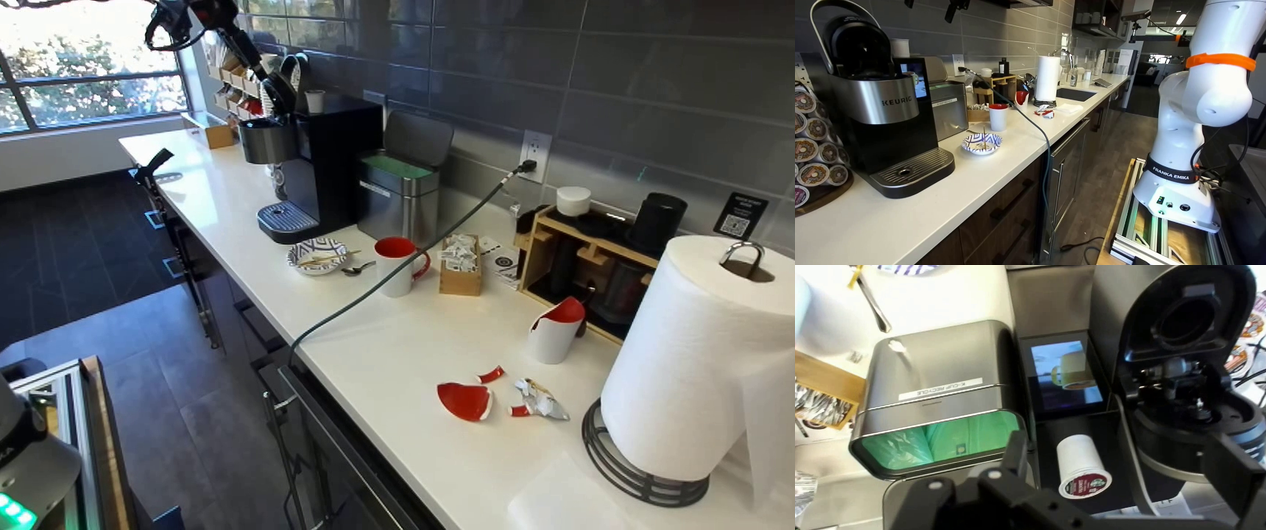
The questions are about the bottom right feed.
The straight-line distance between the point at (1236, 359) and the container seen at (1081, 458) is 247 mm.
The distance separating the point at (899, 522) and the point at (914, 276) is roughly 496 mm.
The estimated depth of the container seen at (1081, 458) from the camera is 293 mm.
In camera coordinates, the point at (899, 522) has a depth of 91 mm.
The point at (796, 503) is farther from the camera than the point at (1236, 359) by 185 mm.
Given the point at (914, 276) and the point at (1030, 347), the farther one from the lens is the point at (914, 276).
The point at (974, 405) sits 452 mm from the camera.
